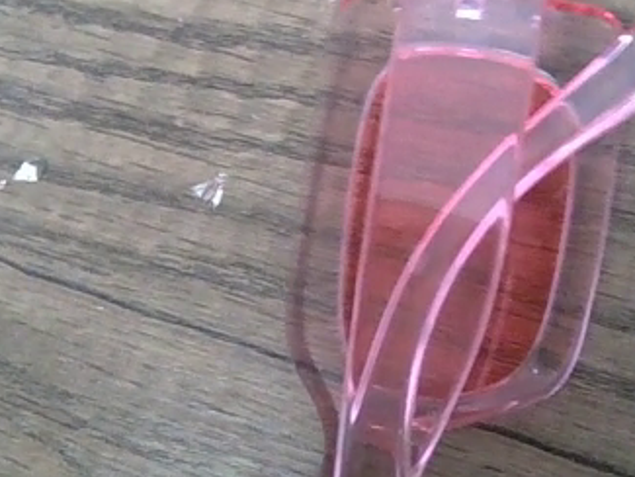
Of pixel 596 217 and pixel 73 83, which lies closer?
pixel 596 217

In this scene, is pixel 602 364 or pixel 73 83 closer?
pixel 602 364

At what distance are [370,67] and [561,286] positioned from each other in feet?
0.152

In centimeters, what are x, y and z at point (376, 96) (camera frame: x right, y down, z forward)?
(0.9, -2.3, 12.4)

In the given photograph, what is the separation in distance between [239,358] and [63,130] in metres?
0.051

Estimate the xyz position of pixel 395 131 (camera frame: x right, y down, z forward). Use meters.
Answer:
(0.012, -0.016, 0.117)

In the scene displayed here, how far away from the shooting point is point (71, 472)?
119mm

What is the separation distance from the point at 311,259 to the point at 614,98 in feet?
0.167

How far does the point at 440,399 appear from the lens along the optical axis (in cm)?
11.0

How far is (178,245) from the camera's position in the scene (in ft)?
0.409

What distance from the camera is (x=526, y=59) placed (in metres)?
0.113

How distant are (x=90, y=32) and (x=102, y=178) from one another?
0.027 m

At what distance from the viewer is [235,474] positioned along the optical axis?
0.114 m

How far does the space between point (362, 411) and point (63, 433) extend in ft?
0.160

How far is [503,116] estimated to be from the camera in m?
0.113

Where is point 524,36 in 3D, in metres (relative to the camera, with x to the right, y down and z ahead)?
(0.030, -0.030, 0.113)

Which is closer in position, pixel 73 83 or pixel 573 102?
pixel 573 102

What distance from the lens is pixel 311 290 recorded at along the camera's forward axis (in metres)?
0.118

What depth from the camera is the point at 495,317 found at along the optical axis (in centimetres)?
11.2

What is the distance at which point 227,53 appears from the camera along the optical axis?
131mm

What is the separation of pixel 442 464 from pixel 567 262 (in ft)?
0.115
